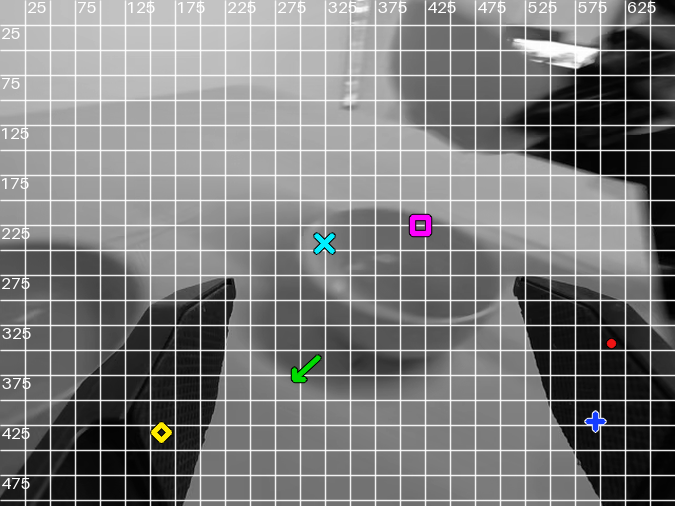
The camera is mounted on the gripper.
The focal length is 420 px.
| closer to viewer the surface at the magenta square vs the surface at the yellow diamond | surface at the yellow diamond |
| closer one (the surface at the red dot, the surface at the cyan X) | surface at the red dot |
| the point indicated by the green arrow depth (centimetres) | 24.0 |
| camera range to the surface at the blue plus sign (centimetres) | 7.2 |
